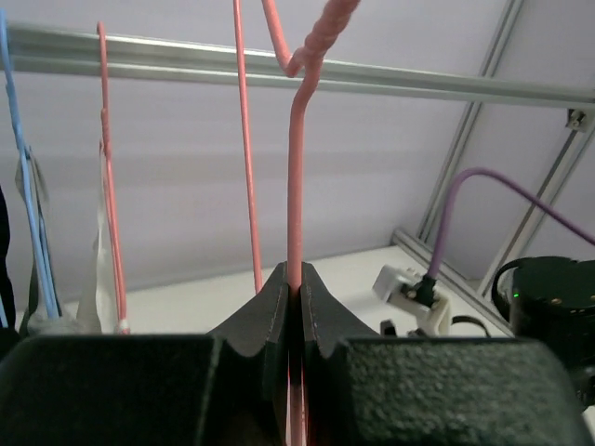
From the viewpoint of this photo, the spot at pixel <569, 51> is 73.0 cm away.
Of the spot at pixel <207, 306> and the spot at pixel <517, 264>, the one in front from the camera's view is the spot at pixel <517, 264>.
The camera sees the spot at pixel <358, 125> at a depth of 82.7 cm.
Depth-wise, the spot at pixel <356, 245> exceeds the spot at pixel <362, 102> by 24.6 cm.
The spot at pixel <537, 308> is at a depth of 23.3 cm.
